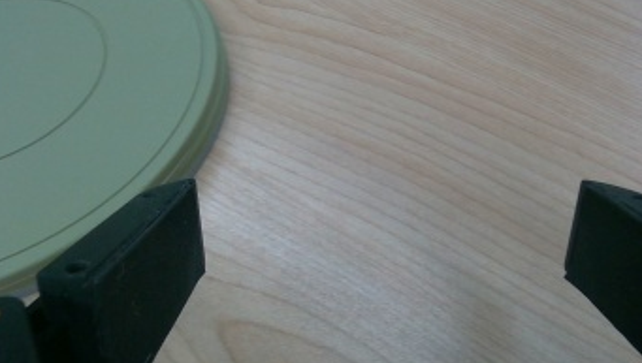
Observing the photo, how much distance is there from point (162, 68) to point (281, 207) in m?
0.068

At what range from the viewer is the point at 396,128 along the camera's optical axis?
0.154 metres

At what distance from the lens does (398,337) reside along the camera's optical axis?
117mm

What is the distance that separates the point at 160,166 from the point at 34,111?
5.0 cm

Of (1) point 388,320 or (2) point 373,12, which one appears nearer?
(1) point 388,320

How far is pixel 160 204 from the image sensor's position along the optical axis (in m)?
0.078

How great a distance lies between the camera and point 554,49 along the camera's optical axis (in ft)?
0.573

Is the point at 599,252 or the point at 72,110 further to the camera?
the point at 72,110

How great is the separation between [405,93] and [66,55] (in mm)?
128

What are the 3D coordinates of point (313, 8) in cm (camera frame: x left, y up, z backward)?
(0.3, 8.1, -18.9)

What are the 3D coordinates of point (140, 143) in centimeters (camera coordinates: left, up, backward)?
(5.8, 1.2, -13.5)

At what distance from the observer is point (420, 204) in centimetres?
13.8

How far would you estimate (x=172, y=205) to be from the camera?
0.261 feet

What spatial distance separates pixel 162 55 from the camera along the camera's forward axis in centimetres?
15.4

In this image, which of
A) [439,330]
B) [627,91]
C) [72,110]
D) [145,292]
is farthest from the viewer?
[627,91]

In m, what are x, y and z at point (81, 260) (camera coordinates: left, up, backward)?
(0.035, -0.012, -0.063)

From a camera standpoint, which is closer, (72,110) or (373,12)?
(72,110)

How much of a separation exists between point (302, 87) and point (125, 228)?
4.21 inches

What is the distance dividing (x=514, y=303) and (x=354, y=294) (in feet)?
0.160

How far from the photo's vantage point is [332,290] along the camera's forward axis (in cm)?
12.4

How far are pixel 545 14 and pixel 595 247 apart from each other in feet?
0.494

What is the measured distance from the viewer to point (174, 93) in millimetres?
145

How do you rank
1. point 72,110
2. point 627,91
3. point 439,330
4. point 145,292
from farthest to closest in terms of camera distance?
point 627,91, point 72,110, point 439,330, point 145,292
